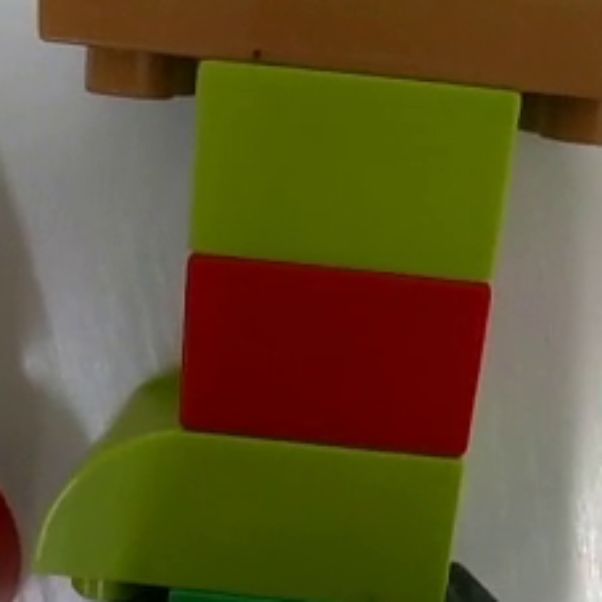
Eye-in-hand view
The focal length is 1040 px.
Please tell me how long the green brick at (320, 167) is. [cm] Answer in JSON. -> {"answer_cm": 3.0}
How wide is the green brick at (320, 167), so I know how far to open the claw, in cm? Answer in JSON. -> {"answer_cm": 1.8}
